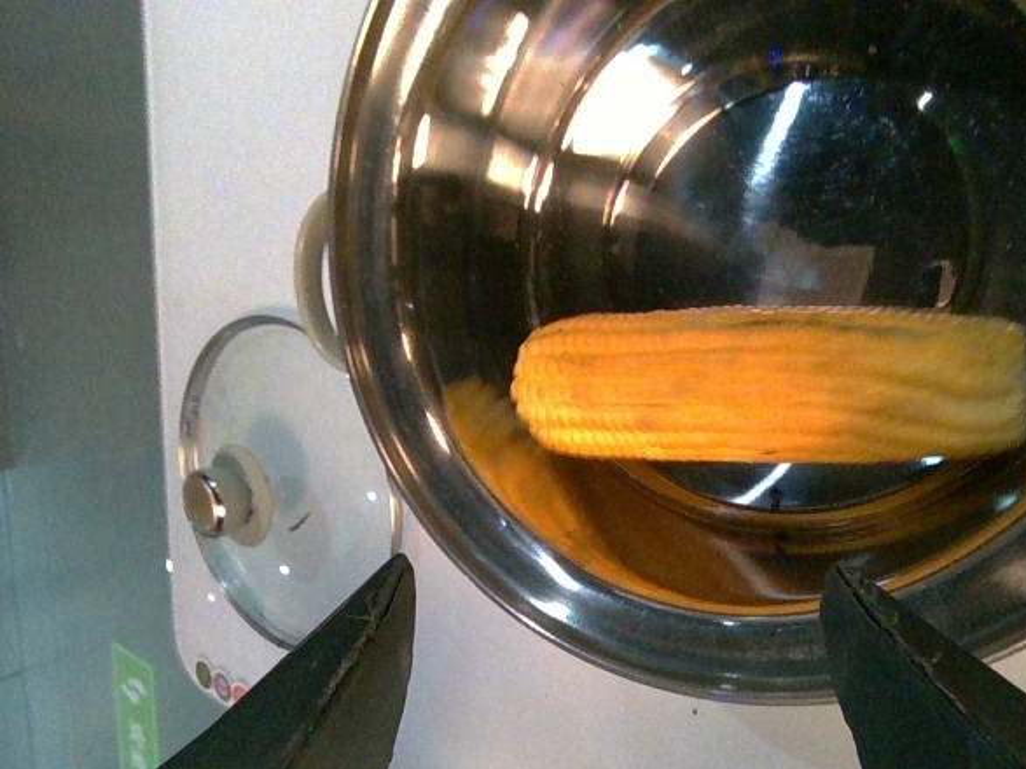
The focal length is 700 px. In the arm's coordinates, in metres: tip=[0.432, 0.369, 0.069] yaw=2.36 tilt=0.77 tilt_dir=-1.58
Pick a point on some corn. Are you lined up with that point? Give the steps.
Corn: pixel (724, 383)
Where the gripper would land if lowered vertically: (853, 494)
Offset right in the picture ≈ -0.025 m
Offset up in the picture ≈ 0.036 m
Picture right, in the arm's axes = (cos(yaw), sin(yaw)) = (cos(2.36), sin(2.36)) = (-0.710, 0.704)
Picture up, in the arm's axes = (-sin(yaw), cos(yaw)) = (-0.704, -0.710)
Move = offset right × picture right + offset up × picture up = -0.025 × (-0.710, 0.704) + 0.036 × (-0.704, -0.710) = (-0.008, -0.043) m
Goal = tip + move = (0.432, 0.369) + (-0.008, -0.043) = (0.424, 0.326) m
Length of the move = √((-0.008)² + (-0.043)²) = 0.044 m
Lined up (within 0.02 m)? 0.044 ≥ 0.02, so no
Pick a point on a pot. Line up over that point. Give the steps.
Pot: pixel (549, 158)
Where the gripper would land if lowered vertically: (853, 494)
Offset right in the picture ≈ -0.106 m
Offset up in the picture ≈ 0.127 m
Picture right, in the arm's axes = (cos(yaw), sin(yaw)) = (cos(2.36), sin(2.36)) = (-0.710, 0.704)
Picture up, in the arm's axes = (-sin(yaw), cos(yaw)) = (-0.704, -0.710)
Move = offset right × picture right + offset up × picture up = -0.106 × (-0.710, 0.704) + 0.127 × (-0.704, -0.710) = (-0.014, -0.165) m
Goal = tip + move = (0.432, 0.369) + (-0.014, -0.165) = (0.418, 0.204) m
Length of the move = √((-0.014)² + (-0.165)²) = 0.166 m
Already lined up (within 0.02 m)? 0.166 ≥ 0.02, so no
